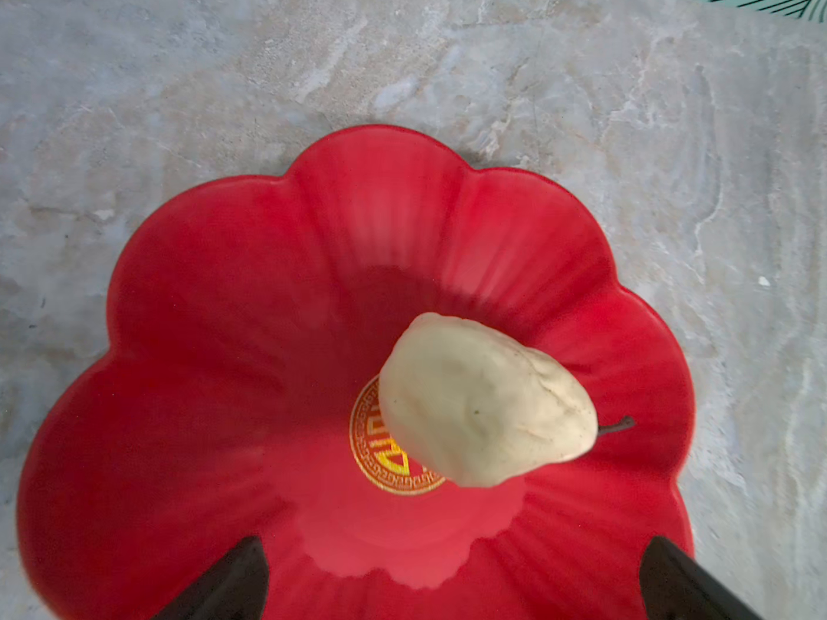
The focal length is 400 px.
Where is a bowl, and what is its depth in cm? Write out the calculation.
Position in the image: (201, 330)
Edges: (61, 397), (694, 397)
Apparent span = 694 − 61 = 633 px
True span ≈ 24.8 cm
Depth = focal length × true span ÷ apparent span = 400 × 24.8 ÷ 633 = 15.7 cm
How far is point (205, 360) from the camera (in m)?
0.167
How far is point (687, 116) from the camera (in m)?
0.310
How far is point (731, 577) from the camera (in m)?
0.223
